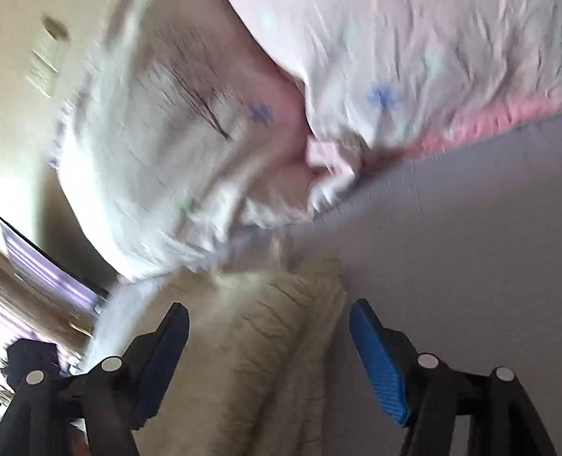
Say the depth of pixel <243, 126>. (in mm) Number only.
261

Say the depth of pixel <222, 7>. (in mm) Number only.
213

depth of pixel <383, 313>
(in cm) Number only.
16.7

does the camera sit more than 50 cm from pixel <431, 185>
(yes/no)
no

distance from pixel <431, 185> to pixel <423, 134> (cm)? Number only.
4.1

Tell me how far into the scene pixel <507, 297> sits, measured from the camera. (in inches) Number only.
4.5

